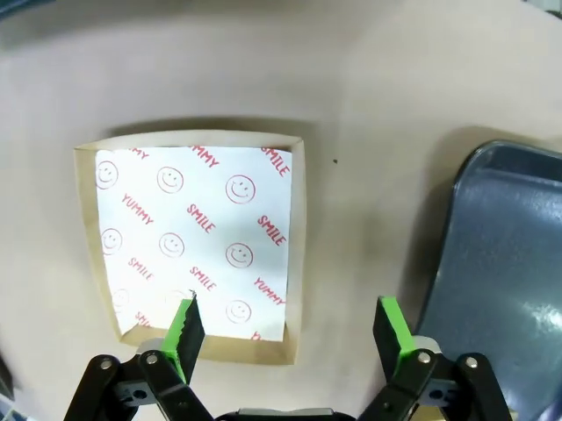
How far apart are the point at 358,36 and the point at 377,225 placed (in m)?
0.112

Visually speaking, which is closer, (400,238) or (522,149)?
(522,149)

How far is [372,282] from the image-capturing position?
0.202 meters

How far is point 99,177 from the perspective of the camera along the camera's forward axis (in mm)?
177

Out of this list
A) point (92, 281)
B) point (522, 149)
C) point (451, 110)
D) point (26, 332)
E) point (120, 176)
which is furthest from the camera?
point (26, 332)

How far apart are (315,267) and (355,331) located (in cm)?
6.2

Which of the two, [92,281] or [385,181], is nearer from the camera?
[385,181]

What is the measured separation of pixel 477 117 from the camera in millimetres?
160

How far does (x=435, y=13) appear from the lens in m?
0.141

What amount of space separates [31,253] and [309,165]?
0.820ft

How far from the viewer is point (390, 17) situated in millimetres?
145

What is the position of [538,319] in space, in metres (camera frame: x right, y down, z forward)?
(0.221, 0.088, 0.200)

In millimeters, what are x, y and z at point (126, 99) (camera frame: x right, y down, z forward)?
(-96, -73, 171)

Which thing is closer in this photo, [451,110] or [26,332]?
[451,110]

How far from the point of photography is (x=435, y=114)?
6.38 inches

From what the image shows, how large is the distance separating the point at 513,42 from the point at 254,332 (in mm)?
267

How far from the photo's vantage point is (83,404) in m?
0.067

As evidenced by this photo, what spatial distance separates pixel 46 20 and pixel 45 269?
0.206m

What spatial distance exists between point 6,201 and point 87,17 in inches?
6.76

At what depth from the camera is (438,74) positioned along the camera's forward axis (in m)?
0.154

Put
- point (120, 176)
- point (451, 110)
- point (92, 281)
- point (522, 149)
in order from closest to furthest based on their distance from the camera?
point (522, 149) < point (451, 110) < point (120, 176) < point (92, 281)

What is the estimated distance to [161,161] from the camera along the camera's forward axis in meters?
0.181

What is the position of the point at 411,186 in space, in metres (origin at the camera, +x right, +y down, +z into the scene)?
(0.077, -0.019, 0.178)
